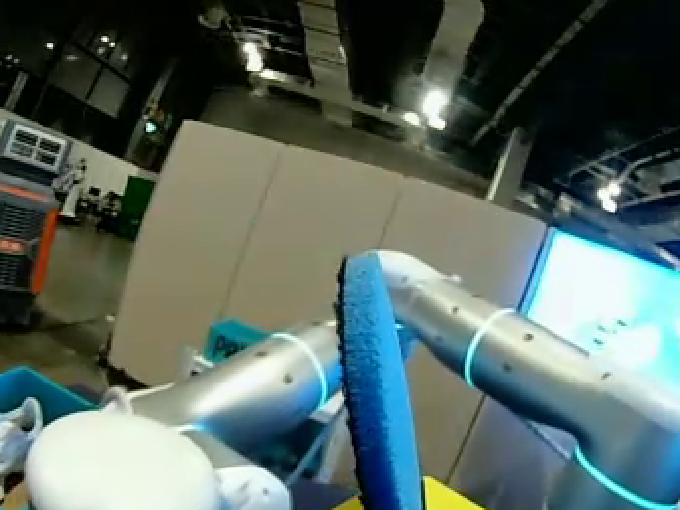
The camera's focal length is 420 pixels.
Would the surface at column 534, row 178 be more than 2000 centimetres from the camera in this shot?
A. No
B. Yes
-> A
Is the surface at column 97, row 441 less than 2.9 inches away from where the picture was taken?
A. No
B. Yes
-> A
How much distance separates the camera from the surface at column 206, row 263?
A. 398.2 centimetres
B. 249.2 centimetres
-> B
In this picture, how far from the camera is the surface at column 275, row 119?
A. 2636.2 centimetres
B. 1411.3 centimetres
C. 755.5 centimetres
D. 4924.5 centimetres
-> C
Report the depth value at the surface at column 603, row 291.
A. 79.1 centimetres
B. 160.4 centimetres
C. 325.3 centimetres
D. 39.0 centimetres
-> B
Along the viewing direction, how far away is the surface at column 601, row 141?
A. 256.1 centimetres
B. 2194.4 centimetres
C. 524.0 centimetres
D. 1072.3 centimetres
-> C
